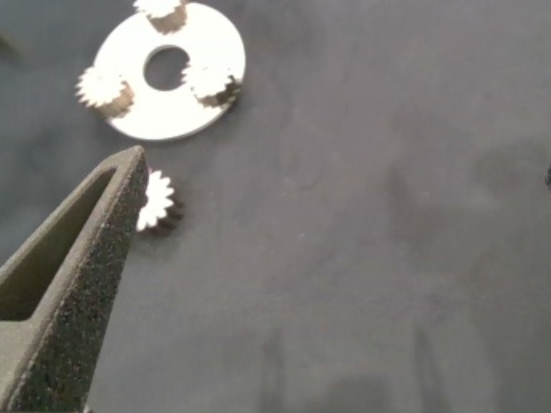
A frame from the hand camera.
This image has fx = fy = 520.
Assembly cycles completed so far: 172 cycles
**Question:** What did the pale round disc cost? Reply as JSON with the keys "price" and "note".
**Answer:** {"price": null, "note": "The price can't be told from the photo."}

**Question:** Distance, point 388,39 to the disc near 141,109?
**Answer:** 22.8 cm

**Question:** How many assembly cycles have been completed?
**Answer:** So far, 172 cycles have been completed.

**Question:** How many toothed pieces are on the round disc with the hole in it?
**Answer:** Three

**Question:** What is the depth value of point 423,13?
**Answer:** 45.6 cm

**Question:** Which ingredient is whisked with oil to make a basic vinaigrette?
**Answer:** Vinegar

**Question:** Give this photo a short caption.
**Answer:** Gripper finger above a dark tabletop with gears

